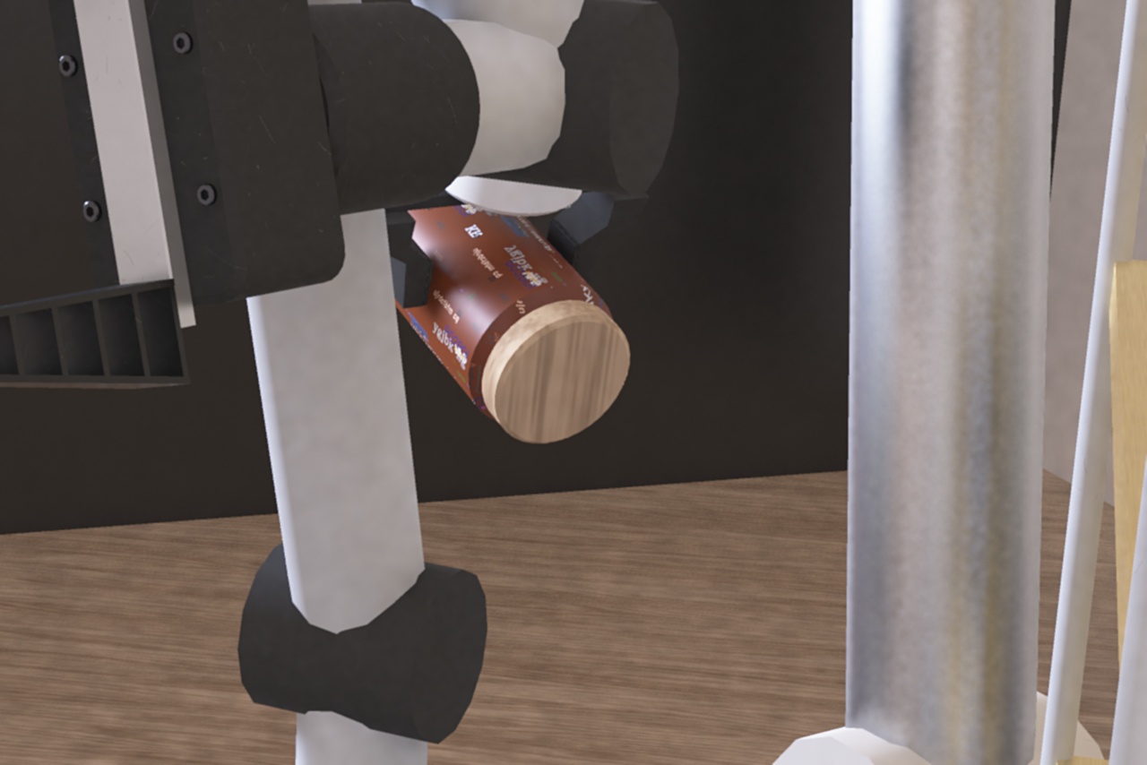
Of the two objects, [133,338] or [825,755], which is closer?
[133,338]

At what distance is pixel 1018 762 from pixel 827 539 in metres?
3.39

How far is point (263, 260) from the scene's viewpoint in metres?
0.51

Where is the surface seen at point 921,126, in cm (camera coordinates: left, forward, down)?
(-10.6, 68.4, -7.8)

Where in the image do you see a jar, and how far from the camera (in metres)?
(516,324), 0.889 metres

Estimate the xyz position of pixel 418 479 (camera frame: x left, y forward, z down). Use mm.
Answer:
(287, 4172, 181)

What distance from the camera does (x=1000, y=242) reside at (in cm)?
68.9

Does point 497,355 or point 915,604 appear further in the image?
point 497,355

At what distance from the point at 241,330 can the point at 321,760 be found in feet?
10.85

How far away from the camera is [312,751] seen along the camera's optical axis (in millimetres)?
709

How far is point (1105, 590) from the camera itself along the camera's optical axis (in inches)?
153.89

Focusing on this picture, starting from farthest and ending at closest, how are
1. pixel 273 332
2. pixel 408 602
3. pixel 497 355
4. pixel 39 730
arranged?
pixel 39 730, pixel 497 355, pixel 408 602, pixel 273 332

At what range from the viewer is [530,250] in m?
0.92

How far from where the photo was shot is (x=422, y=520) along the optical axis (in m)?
4.09

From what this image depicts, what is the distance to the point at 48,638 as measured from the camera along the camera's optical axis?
3.46m

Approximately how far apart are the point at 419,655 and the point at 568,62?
188mm

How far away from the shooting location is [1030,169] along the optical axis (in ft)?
2.27

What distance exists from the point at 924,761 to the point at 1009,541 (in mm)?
76
